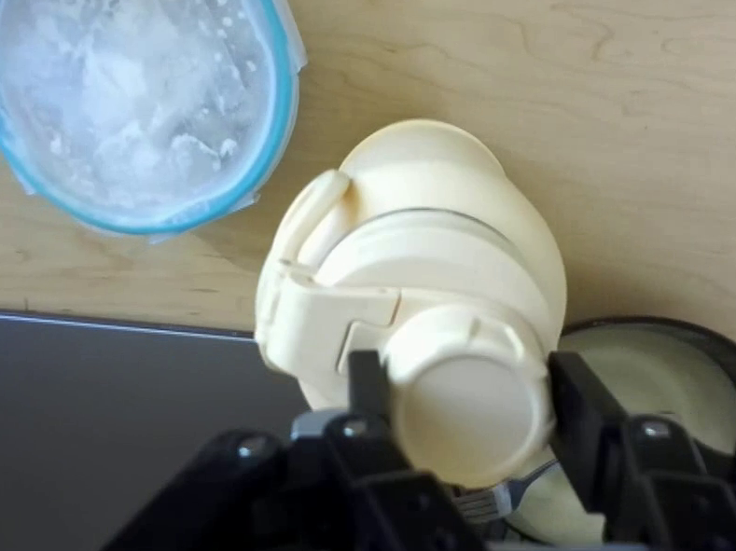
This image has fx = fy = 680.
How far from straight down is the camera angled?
17°
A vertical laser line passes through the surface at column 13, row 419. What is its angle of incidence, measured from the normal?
1°
